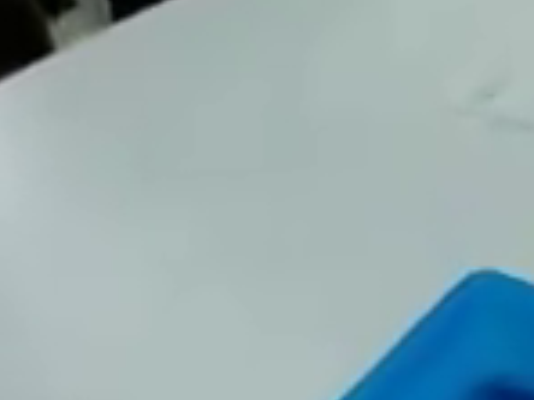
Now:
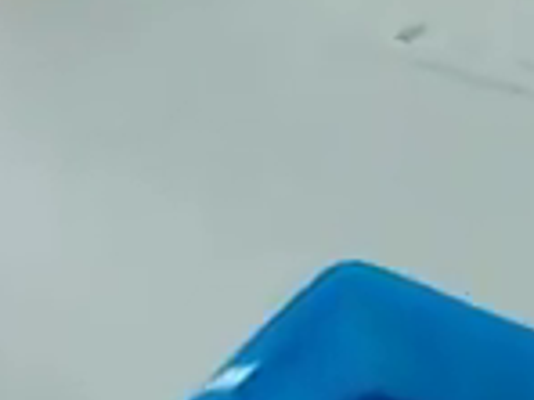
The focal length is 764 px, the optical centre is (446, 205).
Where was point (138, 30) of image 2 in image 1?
[239, 82]
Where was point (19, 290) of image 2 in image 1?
[166, 305]
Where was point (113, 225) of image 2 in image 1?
[247, 252]
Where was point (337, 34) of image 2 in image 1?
[425, 92]
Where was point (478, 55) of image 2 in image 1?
out of view
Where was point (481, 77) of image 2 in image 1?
out of view
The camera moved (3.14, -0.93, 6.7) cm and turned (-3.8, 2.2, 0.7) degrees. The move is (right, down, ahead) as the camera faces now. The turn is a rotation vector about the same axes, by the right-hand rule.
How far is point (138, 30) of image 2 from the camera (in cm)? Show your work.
Same point in image 1: (239, 82)
Lens distortion: too large to triangulate
Depth by eye ≈ 50.7 cm
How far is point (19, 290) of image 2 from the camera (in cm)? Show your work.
Same point in image 1: (166, 305)
Lens distortion: too large to triangulate
Depth by eye ≈ 29.6 cm
